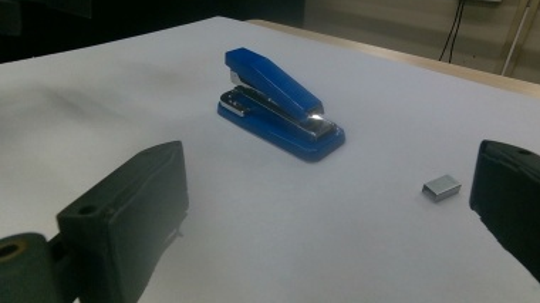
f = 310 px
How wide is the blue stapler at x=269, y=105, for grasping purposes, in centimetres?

5.6cm

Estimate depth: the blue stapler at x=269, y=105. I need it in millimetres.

282mm

